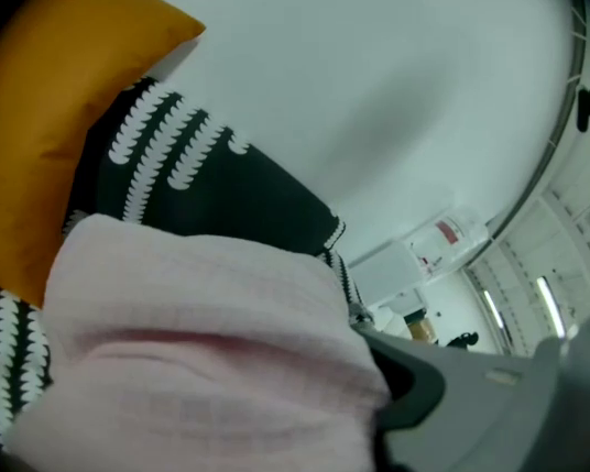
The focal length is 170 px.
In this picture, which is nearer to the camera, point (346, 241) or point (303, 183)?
point (303, 183)

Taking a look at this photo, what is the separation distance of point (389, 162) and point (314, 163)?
299 mm

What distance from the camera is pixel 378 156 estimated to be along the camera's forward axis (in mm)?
531

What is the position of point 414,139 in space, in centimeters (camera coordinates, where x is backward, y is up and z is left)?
(-48.6, 36.7, -42.8)

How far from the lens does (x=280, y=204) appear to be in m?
0.517

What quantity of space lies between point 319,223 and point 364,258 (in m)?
0.593

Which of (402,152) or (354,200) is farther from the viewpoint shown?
(354,200)

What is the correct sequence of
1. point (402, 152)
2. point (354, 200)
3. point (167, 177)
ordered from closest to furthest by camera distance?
point (167, 177) < point (402, 152) < point (354, 200)

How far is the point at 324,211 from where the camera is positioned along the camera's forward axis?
2.027 feet

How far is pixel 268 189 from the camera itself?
47.9cm

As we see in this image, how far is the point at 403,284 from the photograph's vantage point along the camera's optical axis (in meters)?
0.825

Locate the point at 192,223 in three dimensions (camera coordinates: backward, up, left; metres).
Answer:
(-0.422, 0.037, 0.282)

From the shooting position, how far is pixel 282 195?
20.07 inches

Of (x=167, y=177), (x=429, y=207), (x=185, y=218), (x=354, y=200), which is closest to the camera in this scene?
(x=167, y=177)

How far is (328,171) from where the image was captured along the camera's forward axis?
21.43 inches

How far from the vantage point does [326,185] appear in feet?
1.930

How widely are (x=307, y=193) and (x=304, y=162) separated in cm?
10.2

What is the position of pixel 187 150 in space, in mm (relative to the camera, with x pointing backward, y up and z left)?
(-342, 207, 254)

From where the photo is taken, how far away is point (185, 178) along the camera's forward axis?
1.193 feet

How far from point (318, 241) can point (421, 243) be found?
71.0 cm

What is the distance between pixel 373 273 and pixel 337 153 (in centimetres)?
76.6

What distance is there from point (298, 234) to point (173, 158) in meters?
0.441

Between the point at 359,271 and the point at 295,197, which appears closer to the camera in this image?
the point at 295,197
